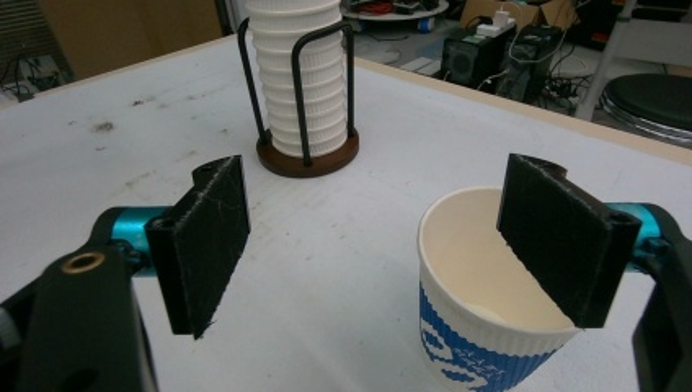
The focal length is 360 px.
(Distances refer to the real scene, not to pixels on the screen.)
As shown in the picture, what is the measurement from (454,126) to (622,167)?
0.536 feet

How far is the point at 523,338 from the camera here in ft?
0.409

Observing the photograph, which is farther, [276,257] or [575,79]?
[575,79]

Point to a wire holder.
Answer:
(307,147)

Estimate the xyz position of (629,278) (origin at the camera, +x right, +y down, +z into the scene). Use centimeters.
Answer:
(19.3, 5.7, 24.0)

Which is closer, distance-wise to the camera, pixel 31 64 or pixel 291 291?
pixel 291 291

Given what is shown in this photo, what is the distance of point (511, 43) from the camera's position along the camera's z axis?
1.559 metres

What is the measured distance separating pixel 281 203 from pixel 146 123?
0.249m

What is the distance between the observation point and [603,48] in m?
2.320

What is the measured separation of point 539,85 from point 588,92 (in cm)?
20.9

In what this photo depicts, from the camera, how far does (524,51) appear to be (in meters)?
1.533

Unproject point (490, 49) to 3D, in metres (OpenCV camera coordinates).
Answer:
(0.626, -0.631, 1.531)

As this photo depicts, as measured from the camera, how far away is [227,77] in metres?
0.542

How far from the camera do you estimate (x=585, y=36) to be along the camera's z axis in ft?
7.759

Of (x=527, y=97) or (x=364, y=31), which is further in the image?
(x=364, y=31)

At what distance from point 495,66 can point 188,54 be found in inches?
56.06

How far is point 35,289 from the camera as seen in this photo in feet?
0.205

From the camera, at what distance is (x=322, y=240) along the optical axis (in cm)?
27.7

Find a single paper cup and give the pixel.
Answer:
[480, 301]
